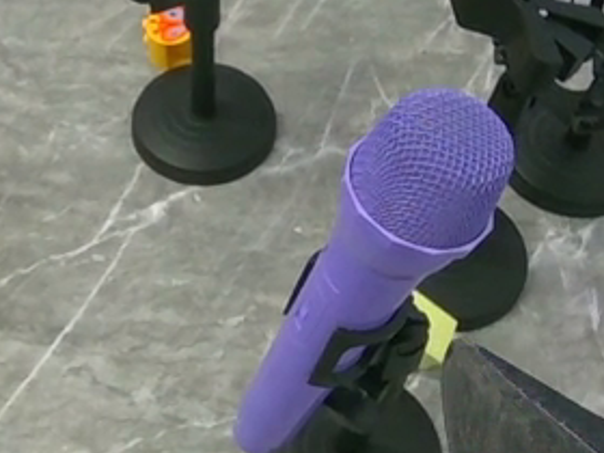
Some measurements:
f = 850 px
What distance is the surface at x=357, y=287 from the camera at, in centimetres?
The surface at x=357, y=287 lies at roughly 29.1 centimetres from the camera.

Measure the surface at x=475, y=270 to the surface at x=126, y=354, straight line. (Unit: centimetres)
The Euclidean distance from the surface at x=475, y=270 to the surface at x=126, y=354 measures 24.0 centimetres.

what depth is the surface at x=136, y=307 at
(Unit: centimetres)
The camera sees the surface at x=136, y=307 at a depth of 56.1 centimetres.

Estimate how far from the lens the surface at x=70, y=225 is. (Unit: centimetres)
Looking through the camera, the surface at x=70, y=225 is about 59.1 centimetres away.

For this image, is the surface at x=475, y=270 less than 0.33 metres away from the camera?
no

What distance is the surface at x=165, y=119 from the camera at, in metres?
The surface at x=165, y=119 appears at a camera distance of 0.627 metres.

